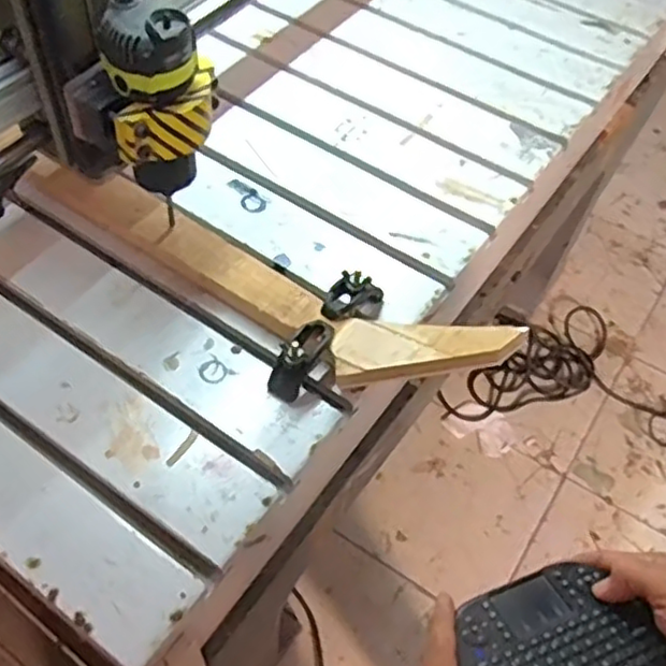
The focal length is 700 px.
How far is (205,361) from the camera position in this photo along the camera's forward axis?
71.8cm

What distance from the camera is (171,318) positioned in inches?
29.36

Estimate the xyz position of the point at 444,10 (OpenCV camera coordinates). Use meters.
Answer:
(0.170, -0.497, 1.121)

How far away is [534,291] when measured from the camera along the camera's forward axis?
5.546 feet

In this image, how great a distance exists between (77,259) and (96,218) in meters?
0.053

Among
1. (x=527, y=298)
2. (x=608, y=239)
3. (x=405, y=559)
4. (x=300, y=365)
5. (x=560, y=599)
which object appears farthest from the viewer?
(x=608, y=239)

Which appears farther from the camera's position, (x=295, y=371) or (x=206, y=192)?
(x=206, y=192)

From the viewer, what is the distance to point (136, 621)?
56.3 centimetres

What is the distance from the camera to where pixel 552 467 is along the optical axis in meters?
1.562

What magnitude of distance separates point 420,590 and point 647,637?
973mm

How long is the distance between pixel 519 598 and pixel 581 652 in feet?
0.163

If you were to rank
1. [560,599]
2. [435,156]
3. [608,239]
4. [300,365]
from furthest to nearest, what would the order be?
[608,239] → [435,156] → [300,365] → [560,599]

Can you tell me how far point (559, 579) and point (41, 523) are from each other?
0.430 meters

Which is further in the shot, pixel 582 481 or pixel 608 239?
pixel 608 239

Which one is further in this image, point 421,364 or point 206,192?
point 206,192

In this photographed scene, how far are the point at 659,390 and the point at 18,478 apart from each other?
149.5cm

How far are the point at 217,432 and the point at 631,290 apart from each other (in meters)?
1.496

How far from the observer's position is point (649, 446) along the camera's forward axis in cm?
159.6

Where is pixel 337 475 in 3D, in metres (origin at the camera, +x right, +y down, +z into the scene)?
(0.005, 0.164, 0.805)

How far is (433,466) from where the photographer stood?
5.059ft

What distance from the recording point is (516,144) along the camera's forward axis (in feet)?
3.141

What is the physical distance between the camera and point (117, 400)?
0.686 meters

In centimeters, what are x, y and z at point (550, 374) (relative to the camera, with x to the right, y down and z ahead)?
(50.5, 9.8, 166.9)
